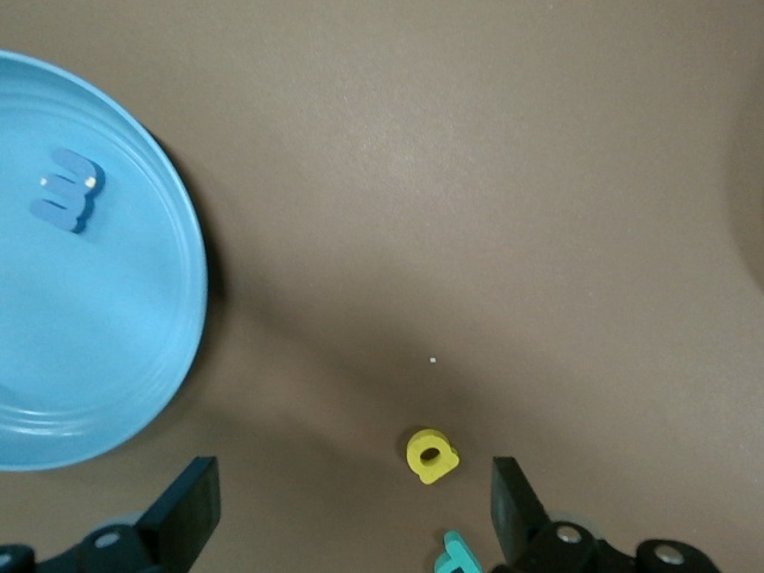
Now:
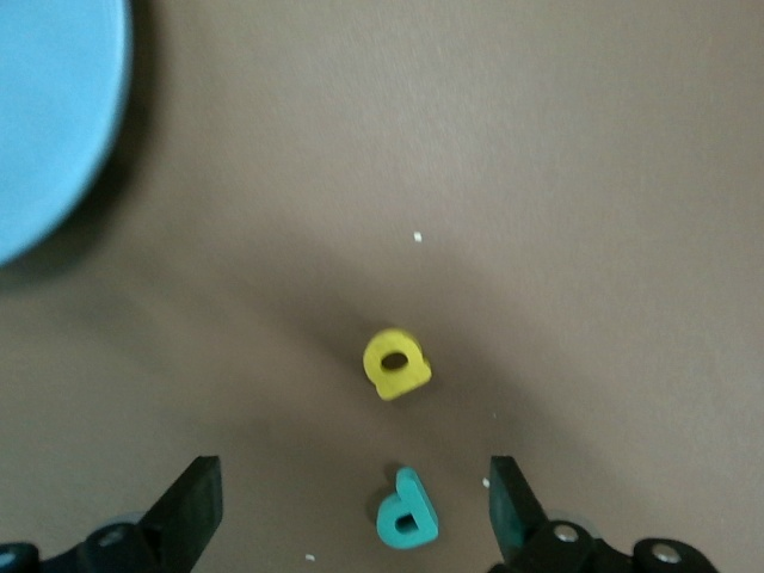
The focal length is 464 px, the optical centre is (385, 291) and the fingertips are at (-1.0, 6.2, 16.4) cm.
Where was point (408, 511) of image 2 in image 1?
[458, 565]
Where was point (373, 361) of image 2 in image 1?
[414, 457]
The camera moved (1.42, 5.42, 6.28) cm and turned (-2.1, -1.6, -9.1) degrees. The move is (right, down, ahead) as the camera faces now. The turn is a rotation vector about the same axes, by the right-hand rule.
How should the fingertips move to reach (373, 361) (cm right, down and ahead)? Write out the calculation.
In image 1: (414, 457)
Lens distortion: small
With the camera's turn undone = (414, 457) rotated by (2.1, 1.6, 9.1) degrees = (402, 442)
Disparity in y = 442 − 361 = 81 px
Pixels from centre = 442 − 291 = 151 px
Depth = (focal length × move down − pixels from centre × move ahead) ÷ disparity = (464 × 5.42 − 151 × 6.28) ÷ 81 = (2514.88 − 948.28) ÷ 81 = 1566.6 ÷ 81 = 19.3 cm
Right of the camera = (x − centre x) × depth ÷ focal length = (373 − 385) × 19.3 ÷ 464 = -0.5 cm
Down from the camera = (y − centre y) × depth ÷ focal length = (361 − 291) × 19.3 ÷ 464 = 2.9 cm
Offset = (right, down, depth) − fingertips = (-0.5, 2.9, 19.3) − (-1.0, 6.2, 16.4) = (0.5, -3.3, 2.9) cm
Would closing now pinch that exact spot? no
